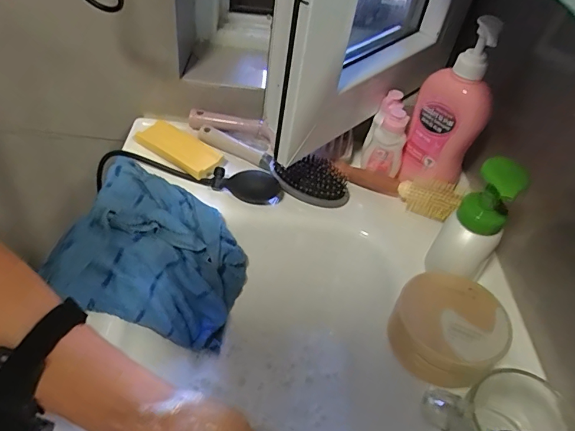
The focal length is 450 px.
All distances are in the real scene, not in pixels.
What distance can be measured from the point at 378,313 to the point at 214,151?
0.305m

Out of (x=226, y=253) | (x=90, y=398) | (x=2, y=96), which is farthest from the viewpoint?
(x=2, y=96)

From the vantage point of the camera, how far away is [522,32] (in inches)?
26.22

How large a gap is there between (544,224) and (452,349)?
221 millimetres

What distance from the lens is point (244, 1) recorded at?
2.381 feet

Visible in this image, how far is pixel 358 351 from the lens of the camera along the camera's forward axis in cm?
56.3

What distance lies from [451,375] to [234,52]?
0.552 m

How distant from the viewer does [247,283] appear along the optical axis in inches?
23.76

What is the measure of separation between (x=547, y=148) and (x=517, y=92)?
0.096m

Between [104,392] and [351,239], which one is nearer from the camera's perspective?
[104,392]

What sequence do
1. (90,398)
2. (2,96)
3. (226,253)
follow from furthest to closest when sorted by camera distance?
1. (2,96)
2. (226,253)
3. (90,398)

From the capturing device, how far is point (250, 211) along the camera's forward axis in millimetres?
604

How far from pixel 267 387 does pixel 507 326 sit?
0.902 ft

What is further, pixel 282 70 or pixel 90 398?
pixel 282 70

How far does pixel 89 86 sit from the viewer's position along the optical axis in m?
0.654

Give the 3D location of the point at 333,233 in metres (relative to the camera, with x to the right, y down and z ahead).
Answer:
(0.060, 0.023, 0.605)

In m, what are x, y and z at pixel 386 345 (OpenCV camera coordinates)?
(0.118, 0.157, 0.557)

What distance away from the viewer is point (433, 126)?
0.569m

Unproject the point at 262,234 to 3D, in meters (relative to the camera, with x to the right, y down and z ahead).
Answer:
(-0.035, 0.026, 0.606)

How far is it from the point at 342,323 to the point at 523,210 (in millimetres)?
253

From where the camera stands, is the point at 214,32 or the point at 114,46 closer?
the point at 114,46

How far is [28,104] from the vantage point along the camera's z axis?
0.659 meters

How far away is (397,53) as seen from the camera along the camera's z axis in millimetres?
605
